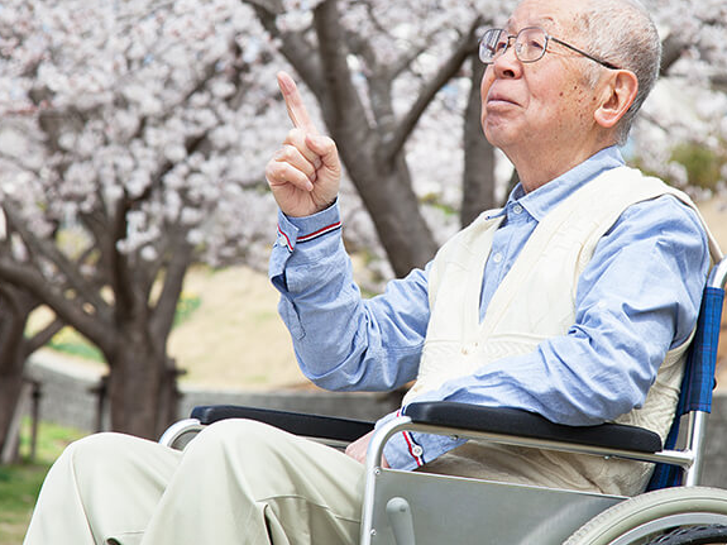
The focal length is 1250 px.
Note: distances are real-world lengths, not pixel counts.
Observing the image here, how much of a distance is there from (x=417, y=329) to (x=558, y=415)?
1.89 feet

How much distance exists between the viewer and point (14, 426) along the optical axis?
10628 mm

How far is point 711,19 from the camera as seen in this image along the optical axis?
482 cm

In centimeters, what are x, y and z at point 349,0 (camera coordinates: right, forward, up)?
(-7, 593, 129)

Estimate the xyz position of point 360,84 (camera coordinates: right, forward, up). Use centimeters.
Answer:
(-1, 746, 112)

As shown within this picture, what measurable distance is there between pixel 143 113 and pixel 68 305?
1.61 metres

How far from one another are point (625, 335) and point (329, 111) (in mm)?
3241

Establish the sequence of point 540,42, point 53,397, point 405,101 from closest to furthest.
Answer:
1. point 540,42
2. point 405,101
3. point 53,397

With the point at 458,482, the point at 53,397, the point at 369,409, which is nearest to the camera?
the point at 458,482

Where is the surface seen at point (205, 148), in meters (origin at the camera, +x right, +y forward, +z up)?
(-0.92, 7.32, 0.72)

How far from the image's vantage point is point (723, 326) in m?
9.47

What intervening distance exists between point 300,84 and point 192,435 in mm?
4860

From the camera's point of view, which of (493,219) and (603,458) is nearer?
(603,458)

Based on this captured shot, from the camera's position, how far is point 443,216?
823cm

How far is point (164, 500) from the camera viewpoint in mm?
1655

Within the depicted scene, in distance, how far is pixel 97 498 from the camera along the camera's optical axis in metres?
1.85

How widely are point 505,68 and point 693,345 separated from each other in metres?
0.54

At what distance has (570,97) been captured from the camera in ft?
6.69

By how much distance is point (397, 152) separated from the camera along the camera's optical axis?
16.2ft

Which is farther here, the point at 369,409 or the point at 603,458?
the point at 369,409

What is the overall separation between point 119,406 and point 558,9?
632 centimetres

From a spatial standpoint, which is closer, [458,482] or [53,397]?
[458,482]

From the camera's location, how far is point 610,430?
1.73 meters
